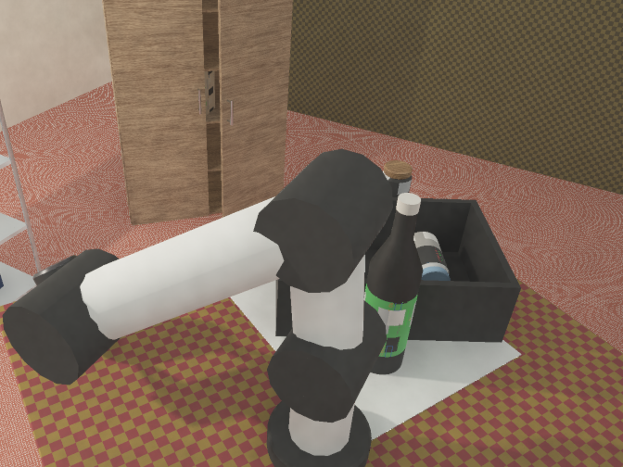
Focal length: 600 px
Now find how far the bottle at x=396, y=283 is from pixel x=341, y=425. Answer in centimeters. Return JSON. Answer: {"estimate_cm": 20.7}
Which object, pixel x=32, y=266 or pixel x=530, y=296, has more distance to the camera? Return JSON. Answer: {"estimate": "pixel x=32, y=266"}
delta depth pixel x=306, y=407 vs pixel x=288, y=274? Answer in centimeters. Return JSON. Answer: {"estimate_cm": 9.7}
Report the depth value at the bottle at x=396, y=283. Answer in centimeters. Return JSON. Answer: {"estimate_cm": 83.6}
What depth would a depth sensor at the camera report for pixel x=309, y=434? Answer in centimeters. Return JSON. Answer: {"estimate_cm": 75.4}
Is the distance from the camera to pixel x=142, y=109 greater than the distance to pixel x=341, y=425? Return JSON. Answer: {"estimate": true}
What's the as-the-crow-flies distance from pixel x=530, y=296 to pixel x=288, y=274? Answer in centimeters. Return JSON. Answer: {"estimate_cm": 68.4}
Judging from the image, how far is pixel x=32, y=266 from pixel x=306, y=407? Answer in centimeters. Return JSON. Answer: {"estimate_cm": 220.4}
